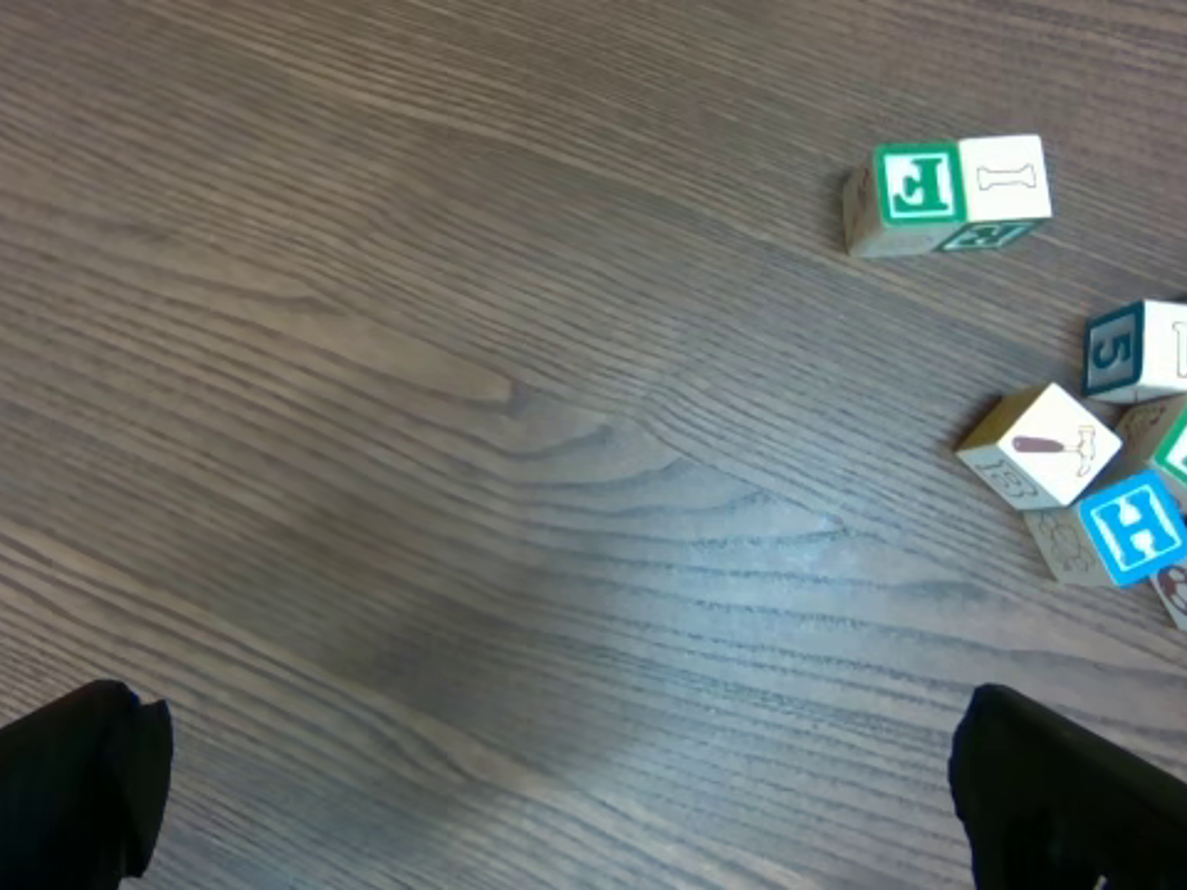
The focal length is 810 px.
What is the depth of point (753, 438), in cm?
29.8
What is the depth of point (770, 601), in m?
0.29
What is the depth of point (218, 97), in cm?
32.0
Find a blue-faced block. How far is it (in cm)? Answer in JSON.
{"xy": [1133, 520], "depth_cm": 26.1}
